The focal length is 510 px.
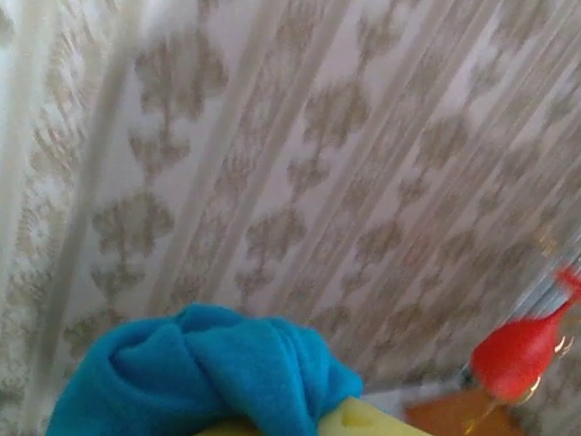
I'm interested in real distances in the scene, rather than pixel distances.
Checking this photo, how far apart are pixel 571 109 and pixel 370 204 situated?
263 mm

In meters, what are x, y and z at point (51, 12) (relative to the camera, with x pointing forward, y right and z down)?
(0.304, -0.140, -0.120)

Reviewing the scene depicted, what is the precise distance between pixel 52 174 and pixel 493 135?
433 mm

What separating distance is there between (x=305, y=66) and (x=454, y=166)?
23.7 cm

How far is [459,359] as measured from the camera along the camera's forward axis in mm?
917

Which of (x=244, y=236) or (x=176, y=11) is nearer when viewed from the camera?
(x=176, y=11)

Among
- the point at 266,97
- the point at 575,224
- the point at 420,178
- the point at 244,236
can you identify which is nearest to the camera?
the point at 266,97

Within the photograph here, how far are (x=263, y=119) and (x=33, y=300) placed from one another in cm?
24.7

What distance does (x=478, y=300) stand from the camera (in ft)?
2.589

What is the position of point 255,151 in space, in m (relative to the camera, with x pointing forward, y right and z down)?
(0.431, -0.029, -0.056)

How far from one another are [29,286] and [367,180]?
0.319 m

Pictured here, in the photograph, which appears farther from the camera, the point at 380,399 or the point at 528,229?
the point at 380,399

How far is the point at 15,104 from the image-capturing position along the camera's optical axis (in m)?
0.328

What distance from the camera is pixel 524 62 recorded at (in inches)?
19.48

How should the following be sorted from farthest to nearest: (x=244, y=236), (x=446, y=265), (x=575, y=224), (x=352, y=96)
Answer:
(x=575, y=224), (x=446, y=265), (x=244, y=236), (x=352, y=96)

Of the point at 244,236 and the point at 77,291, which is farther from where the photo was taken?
the point at 244,236

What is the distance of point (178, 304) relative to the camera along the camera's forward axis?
1.675 ft

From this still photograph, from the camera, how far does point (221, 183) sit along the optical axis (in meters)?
0.437

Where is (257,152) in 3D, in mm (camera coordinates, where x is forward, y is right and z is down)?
(432, -28, -55)

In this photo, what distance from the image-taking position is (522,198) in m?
0.652

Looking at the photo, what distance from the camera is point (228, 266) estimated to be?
506 millimetres

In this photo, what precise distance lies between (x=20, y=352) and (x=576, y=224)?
75.7cm

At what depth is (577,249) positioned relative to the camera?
79.5 cm
